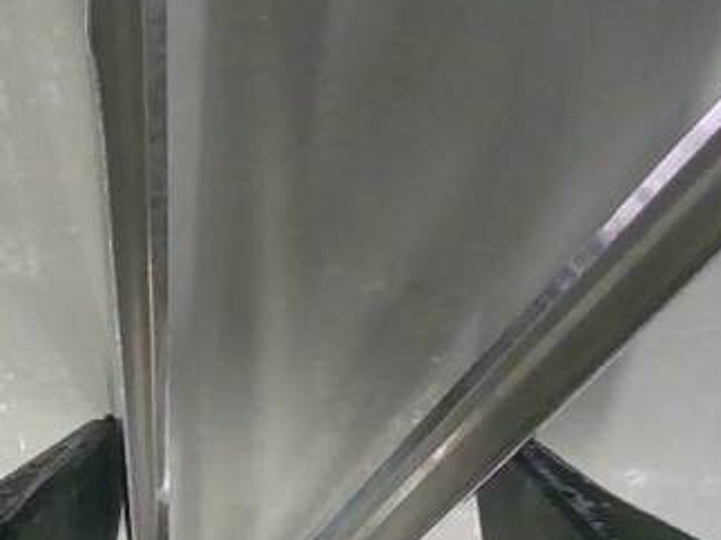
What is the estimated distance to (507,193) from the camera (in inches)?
4.84

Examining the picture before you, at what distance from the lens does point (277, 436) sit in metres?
0.153

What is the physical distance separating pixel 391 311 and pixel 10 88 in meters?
0.063

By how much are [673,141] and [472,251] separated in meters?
0.031

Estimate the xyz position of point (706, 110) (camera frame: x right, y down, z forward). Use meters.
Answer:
(0.044, -0.020, 0.115)

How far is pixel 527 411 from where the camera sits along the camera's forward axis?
140 millimetres

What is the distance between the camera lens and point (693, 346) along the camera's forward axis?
138 mm

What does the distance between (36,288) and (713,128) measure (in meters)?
0.101

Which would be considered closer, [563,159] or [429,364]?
[563,159]

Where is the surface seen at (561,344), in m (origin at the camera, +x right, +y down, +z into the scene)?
(0.031, 0.012, 0.137)

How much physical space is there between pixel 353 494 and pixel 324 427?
1.8 centimetres

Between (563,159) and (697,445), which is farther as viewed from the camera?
(697,445)

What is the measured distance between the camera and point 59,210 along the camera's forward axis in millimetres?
126

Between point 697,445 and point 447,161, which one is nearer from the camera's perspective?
point 447,161

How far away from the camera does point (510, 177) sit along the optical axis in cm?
12.2

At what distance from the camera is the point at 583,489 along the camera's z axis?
109mm

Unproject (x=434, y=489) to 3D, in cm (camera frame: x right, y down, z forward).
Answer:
(1.3, 3.9, 15.5)

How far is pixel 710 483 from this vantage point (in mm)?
156

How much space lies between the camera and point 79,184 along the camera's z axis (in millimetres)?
124

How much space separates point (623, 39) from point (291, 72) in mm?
41

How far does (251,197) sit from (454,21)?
37 mm
